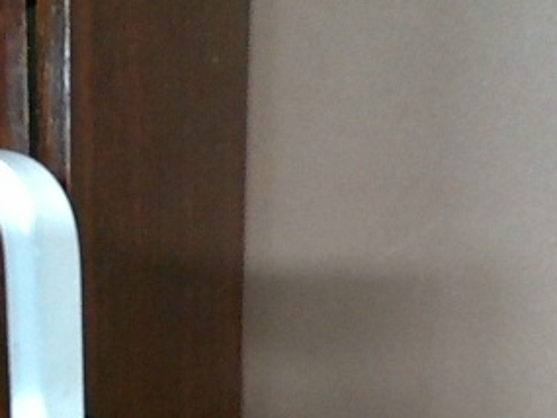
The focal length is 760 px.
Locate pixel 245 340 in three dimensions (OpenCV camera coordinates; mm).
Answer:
(-13, 51, 287)

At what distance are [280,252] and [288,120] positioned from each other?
4.8cm

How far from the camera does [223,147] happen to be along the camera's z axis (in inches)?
10.41

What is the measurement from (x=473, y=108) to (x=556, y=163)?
0.106 feet

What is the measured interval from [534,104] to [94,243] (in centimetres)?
14.7

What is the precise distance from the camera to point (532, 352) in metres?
0.248

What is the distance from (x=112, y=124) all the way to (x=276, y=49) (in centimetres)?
9.9

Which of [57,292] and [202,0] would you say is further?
[202,0]

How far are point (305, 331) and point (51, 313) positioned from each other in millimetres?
156

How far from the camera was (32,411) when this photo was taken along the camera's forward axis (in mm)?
133

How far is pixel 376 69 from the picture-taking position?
268 mm

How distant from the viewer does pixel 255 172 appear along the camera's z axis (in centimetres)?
28.5

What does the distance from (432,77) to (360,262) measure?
68 mm

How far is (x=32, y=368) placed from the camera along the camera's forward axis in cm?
13.2

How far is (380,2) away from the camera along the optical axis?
26.7 centimetres

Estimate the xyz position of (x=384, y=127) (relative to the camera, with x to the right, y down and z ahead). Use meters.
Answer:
(0.037, -0.027, 0.267)

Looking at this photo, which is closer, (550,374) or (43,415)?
(43,415)

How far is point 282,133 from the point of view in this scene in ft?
0.923

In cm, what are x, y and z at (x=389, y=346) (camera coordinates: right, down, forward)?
(4.0, 4.9, 26.7)

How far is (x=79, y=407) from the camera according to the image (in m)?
0.138

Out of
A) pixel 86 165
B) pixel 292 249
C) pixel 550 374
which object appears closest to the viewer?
pixel 86 165

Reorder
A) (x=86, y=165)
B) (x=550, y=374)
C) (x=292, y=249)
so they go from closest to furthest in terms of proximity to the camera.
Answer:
(x=86, y=165) → (x=550, y=374) → (x=292, y=249)

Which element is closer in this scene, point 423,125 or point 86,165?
point 86,165
